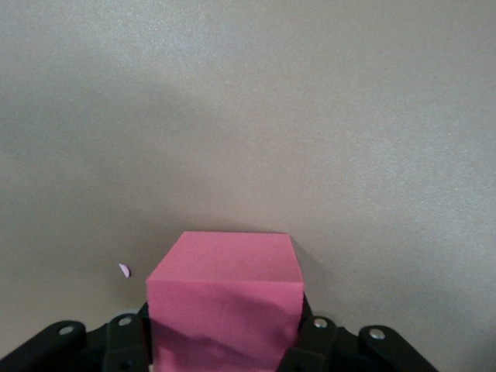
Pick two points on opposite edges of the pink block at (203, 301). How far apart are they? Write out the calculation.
Real size ≈ 5.7 cm
Endpoints: (148, 301), (301, 301)
Size in the image = 301 - 148 = 153 px
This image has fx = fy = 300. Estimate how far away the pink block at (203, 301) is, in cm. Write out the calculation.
Depth = focal length * real size / size in the image = 300 * 5.7 / 153 = 11.2 cm
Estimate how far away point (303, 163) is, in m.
0.161
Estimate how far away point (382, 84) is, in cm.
15.3
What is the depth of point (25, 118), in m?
0.165
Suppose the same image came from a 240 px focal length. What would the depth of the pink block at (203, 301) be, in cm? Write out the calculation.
Depth = focal length * real size / size in the image = 240 * 5.7 / 153 = 8.9 cm
